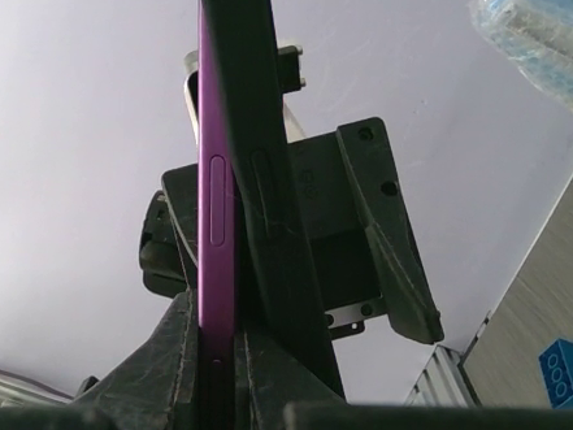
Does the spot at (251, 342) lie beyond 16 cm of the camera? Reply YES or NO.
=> NO.
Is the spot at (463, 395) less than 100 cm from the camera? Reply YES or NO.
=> YES.
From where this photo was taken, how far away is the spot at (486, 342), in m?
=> 0.708 m.
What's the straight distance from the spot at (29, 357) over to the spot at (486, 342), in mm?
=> 663 mm.
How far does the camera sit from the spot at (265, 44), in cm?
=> 11.4 cm.
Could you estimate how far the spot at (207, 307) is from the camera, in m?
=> 0.111 m.
